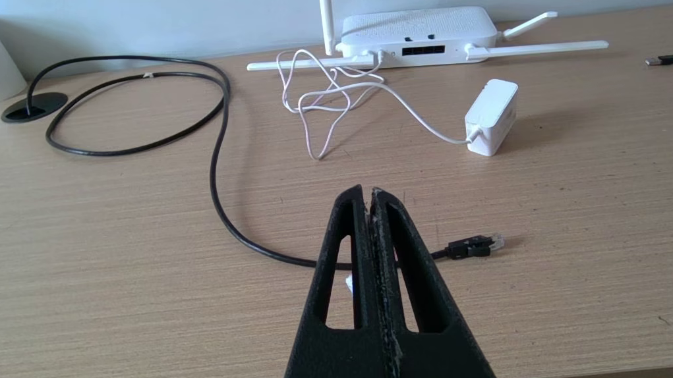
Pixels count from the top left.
Pushing a blind up over this picture from the bottom, which disappears first: the router or the white adapter?
1. the white adapter
2. the router
1.
Would the white adapter get closer to the centre if the camera's view shifted left?
1. no
2. yes
1.
